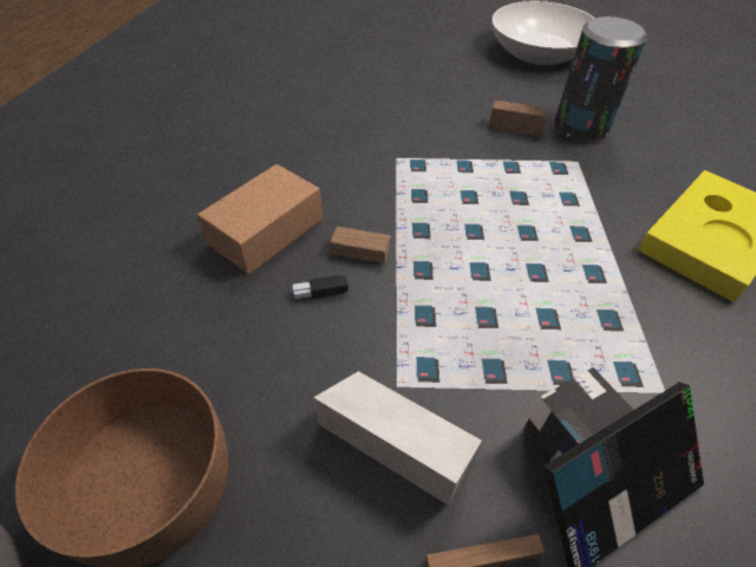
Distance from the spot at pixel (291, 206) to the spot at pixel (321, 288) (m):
0.09
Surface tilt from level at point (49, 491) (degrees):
84
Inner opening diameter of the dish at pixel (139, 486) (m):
0.11
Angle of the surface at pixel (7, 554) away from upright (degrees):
7
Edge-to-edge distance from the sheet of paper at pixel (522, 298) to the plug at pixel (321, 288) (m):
0.04
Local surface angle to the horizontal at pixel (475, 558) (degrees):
1
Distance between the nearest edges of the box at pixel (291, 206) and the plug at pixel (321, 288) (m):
0.05
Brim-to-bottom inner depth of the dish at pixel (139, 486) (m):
0.05
